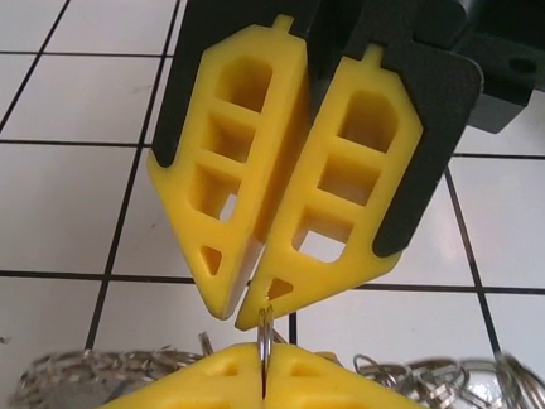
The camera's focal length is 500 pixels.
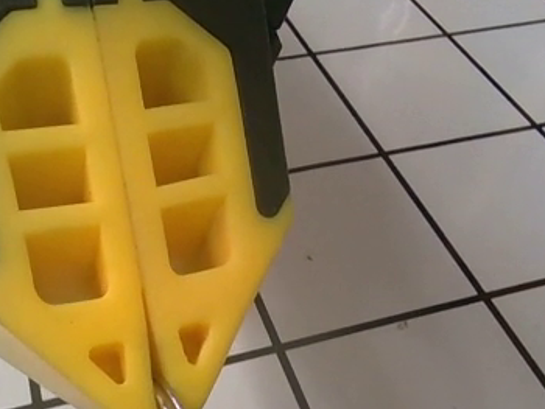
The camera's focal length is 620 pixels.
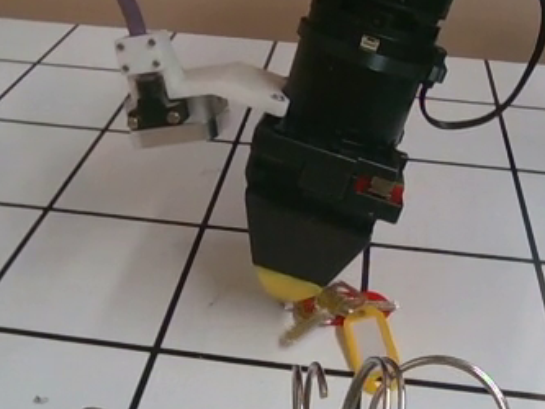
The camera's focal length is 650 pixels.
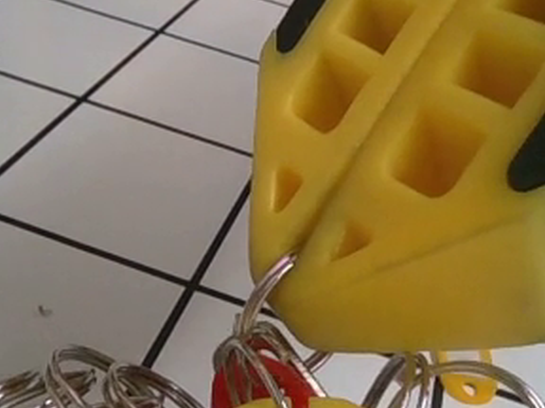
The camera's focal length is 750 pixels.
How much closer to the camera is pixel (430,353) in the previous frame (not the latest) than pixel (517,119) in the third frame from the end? 2.7 in
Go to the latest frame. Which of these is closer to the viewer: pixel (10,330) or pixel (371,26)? pixel (371,26)
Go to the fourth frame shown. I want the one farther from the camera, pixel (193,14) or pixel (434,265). pixel (193,14)
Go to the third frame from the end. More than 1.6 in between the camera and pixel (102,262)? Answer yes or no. yes
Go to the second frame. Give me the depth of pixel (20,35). 3.3 in
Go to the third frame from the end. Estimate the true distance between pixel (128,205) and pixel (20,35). 1.1 in
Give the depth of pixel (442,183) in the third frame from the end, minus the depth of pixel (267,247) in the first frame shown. 9.3 in
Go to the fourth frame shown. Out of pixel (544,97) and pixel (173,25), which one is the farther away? pixel (173,25)
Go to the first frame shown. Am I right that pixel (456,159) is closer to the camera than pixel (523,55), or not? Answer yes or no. no
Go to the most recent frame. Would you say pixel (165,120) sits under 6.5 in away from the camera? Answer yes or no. no
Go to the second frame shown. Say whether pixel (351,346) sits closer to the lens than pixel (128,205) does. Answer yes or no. no
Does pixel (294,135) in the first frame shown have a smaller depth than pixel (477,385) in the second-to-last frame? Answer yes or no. yes
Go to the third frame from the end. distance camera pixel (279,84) 15.3 in
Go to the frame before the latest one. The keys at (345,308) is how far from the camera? 13.3 in
